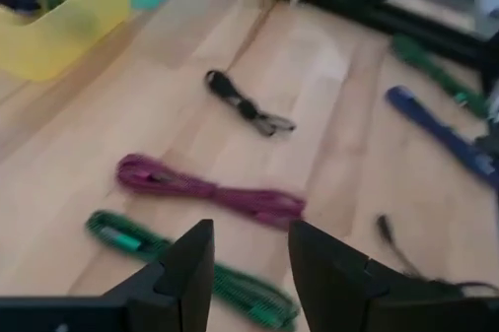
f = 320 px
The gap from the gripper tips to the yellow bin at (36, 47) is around 287 millimetres.
